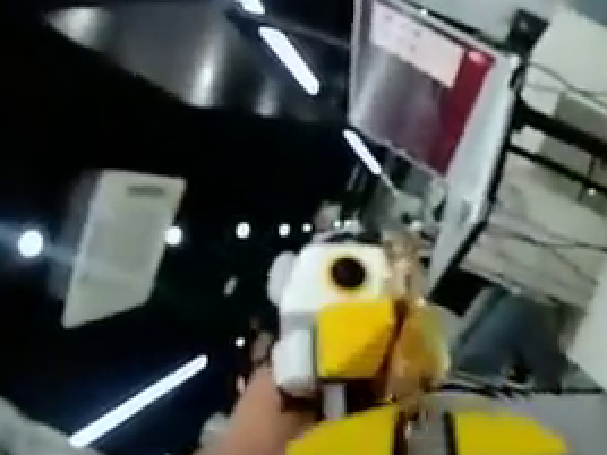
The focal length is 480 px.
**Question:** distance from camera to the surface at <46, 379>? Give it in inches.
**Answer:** 116 inches

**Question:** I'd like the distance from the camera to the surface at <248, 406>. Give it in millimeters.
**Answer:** 273 millimeters

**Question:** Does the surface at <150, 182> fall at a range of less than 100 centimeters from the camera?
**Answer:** no

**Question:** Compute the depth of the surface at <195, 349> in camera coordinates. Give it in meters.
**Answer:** 5.01 meters

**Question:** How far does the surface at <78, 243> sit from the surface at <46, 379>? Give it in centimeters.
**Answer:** 130 centimeters

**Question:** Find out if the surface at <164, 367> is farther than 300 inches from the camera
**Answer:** no

